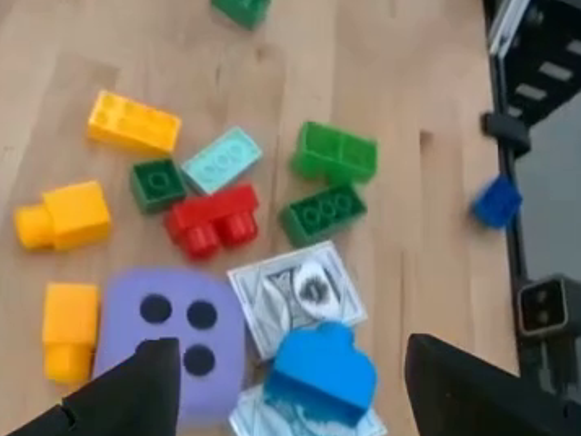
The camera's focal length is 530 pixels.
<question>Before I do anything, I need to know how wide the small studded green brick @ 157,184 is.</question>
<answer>3.6 cm</answer>
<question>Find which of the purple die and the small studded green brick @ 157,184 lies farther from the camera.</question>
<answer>the small studded green brick</answer>
